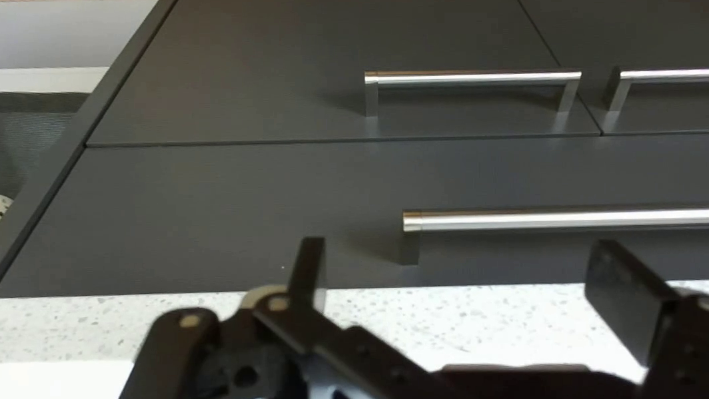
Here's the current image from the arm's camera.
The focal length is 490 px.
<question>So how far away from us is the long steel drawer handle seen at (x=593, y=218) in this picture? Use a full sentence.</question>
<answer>The camera sees the long steel drawer handle seen at (x=593, y=218) at a depth of 30.5 cm.</answer>
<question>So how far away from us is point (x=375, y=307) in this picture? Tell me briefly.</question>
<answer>The camera sees point (x=375, y=307) at a depth of 23.9 cm.</answer>
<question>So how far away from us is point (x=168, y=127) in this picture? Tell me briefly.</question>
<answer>The camera sees point (x=168, y=127) at a depth of 41.8 cm.</answer>
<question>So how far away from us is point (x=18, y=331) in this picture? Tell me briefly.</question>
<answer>The camera sees point (x=18, y=331) at a depth of 23.0 cm.</answer>
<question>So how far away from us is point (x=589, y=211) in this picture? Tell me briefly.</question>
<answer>The camera sees point (x=589, y=211) at a depth of 30.6 cm.</answer>
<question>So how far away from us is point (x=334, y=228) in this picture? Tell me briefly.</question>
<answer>The camera sees point (x=334, y=228) at a depth of 33.6 cm.</answer>
